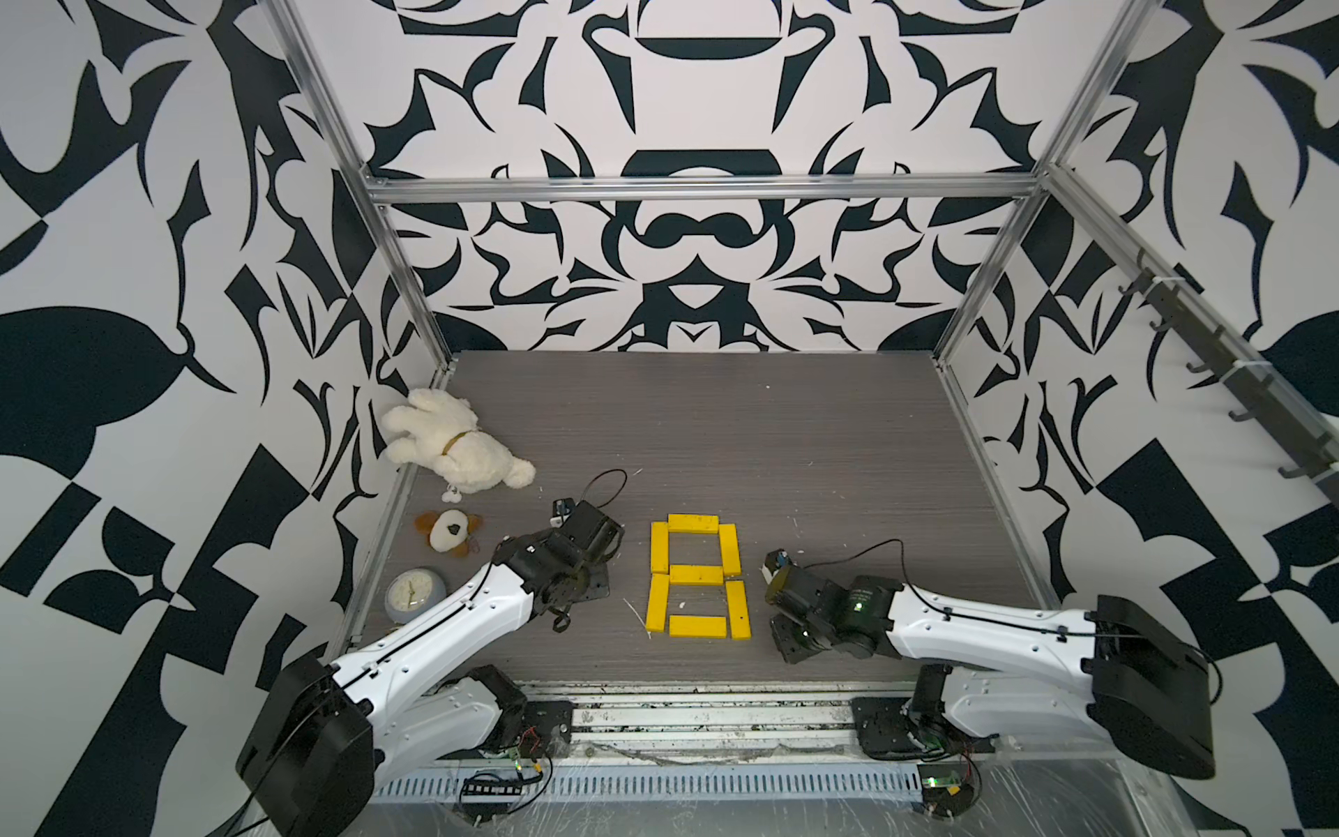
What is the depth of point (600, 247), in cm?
106.2
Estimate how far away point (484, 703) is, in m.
0.624
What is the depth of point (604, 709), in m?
0.781
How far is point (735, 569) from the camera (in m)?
0.897
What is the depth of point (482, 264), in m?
1.076
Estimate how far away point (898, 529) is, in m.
0.964
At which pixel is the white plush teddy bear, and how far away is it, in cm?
(436, 428), 96.9 cm
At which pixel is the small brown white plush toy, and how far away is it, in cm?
(449, 531), 91.9 cm
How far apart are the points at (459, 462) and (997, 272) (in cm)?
111.0
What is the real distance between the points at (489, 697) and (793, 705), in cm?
43.7
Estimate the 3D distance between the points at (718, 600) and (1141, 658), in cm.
53.5
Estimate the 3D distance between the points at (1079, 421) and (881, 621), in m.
0.573
